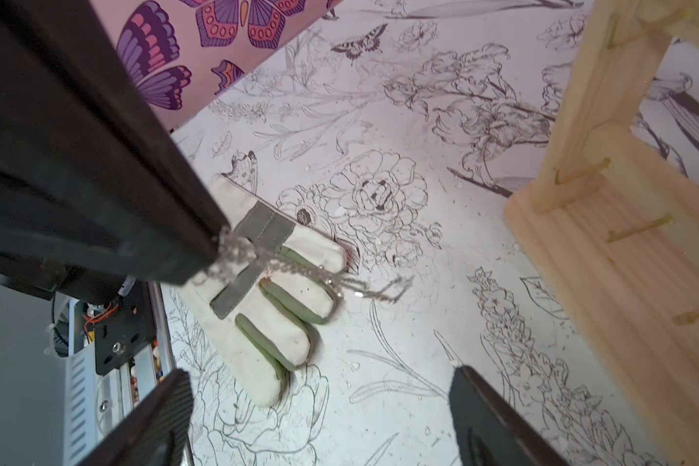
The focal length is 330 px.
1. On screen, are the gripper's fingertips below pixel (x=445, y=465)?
Nope.
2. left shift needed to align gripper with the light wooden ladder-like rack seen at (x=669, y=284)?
nope
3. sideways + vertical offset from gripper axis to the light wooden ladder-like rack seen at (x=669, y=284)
Go 22 centimetres to the right and 5 centimetres down.
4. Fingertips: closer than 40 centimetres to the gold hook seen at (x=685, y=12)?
yep
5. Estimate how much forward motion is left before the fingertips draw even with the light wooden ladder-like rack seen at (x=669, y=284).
I'd say 11 centimetres.
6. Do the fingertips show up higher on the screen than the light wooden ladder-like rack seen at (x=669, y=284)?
Nope.
